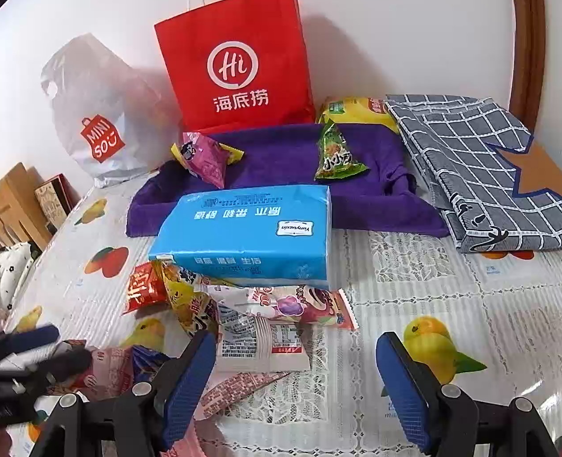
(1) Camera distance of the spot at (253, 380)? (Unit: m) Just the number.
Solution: 0.167
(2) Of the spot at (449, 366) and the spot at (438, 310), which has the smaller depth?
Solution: spot at (449, 366)
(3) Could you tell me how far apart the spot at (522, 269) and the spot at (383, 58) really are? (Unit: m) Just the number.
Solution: 0.447
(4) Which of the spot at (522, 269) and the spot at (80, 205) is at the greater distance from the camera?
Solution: spot at (80, 205)
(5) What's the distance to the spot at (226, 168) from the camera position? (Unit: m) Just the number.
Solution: 0.418
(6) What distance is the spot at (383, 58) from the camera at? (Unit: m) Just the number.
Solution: 0.435
